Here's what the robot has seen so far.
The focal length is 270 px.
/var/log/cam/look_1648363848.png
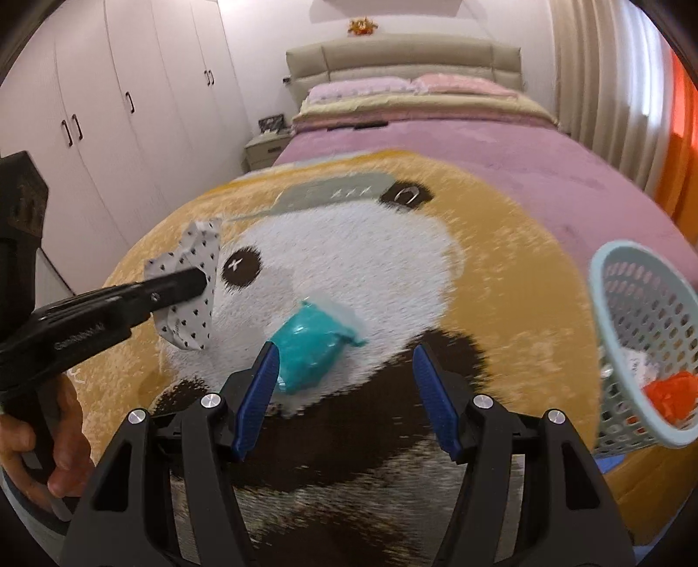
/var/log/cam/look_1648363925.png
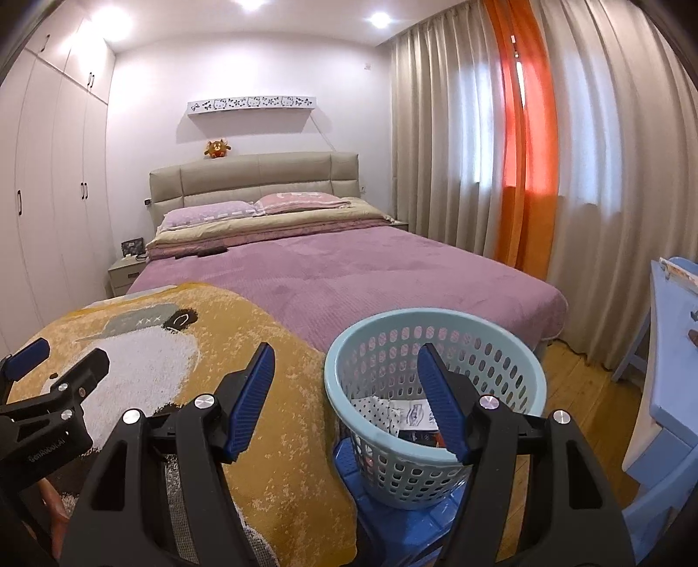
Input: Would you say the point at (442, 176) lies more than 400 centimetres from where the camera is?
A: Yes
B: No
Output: B
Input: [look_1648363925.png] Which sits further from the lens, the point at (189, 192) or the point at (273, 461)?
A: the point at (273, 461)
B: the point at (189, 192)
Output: B
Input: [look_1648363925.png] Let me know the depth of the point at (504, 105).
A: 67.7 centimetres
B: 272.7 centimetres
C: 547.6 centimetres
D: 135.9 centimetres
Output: D
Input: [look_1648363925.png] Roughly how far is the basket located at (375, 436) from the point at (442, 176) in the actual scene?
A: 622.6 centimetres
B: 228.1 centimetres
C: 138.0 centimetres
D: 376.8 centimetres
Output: B
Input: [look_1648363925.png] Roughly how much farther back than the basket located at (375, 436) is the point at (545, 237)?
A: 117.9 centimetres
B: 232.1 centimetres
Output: A
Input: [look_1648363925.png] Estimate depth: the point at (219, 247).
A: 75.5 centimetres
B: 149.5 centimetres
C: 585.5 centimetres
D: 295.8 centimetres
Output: B
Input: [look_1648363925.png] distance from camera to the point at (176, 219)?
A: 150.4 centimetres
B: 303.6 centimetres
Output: A
